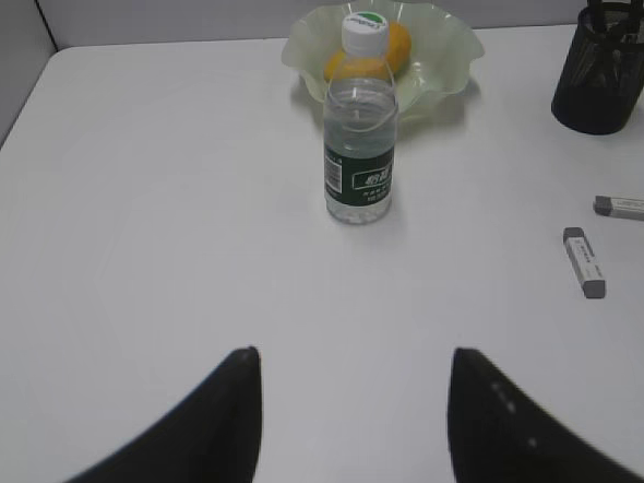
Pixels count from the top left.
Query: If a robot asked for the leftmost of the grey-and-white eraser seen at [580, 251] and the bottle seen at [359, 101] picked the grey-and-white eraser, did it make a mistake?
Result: yes
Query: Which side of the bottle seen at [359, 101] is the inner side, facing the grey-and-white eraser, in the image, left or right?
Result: right
